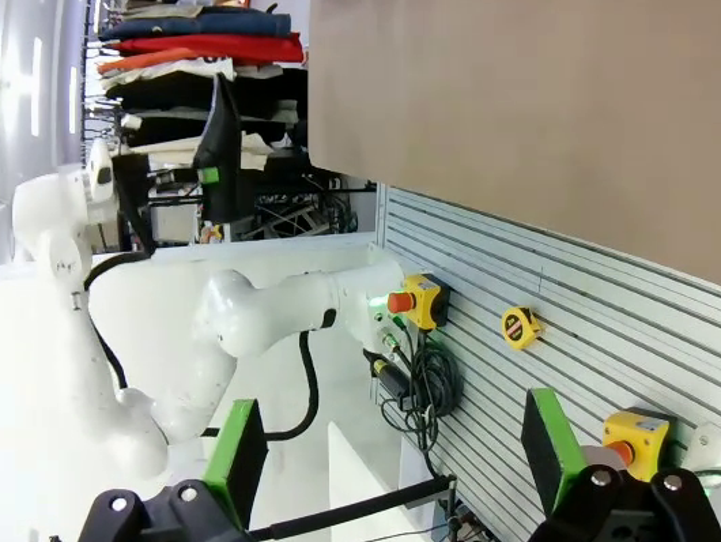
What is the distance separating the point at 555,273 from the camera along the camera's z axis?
64.1 centimetres

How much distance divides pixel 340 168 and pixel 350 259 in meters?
1.401

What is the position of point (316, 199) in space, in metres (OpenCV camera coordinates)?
(-0.340, -0.545, 3.752)

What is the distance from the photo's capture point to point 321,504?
250.4 centimetres

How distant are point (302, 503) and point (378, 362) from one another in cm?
171.9

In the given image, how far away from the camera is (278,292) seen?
3.030 feet

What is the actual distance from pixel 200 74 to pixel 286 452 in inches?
69.44

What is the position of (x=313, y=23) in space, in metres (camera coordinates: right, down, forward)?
(-0.106, -0.529, 0.971)

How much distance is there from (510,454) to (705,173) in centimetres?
60.2

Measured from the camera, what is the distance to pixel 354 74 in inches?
32.31

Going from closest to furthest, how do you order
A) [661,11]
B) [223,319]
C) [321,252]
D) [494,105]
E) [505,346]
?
1. [661,11]
2. [494,105]
3. [505,346]
4. [223,319]
5. [321,252]

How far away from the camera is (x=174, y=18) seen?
1632mm

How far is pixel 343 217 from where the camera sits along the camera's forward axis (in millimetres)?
3479

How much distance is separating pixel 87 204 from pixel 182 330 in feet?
4.591

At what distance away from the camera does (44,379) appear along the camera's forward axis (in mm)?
1589

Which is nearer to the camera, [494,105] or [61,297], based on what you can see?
[494,105]

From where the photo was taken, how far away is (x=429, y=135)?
0.633m

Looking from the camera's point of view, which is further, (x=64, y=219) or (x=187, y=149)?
(x=187, y=149)

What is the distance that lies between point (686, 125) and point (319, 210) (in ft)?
11.538

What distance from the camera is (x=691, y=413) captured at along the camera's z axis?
1.468 ft

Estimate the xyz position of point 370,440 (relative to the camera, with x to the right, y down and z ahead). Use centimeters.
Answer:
(4.8, 90.0, 252.8)

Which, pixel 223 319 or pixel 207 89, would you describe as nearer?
pixel 223 319

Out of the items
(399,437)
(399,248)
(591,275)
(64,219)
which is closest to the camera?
(591,275)
